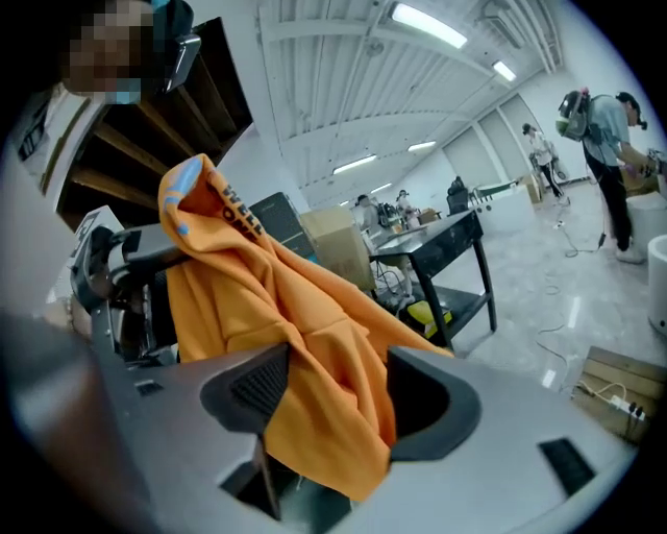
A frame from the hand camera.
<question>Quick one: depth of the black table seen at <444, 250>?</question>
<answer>0.61 m</answer>
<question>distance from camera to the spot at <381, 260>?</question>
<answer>1.04 m</answer>
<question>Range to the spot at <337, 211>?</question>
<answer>0.99 m</answer>
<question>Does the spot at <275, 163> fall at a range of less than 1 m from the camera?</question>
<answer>no</answer>
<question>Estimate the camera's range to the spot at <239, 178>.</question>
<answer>1.39 m</answer>
